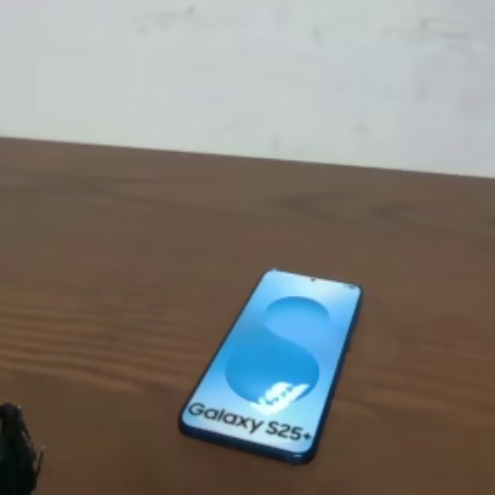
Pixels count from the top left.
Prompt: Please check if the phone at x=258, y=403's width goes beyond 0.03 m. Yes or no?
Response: yes

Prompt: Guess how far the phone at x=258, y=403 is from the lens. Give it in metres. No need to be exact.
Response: 0.31 m

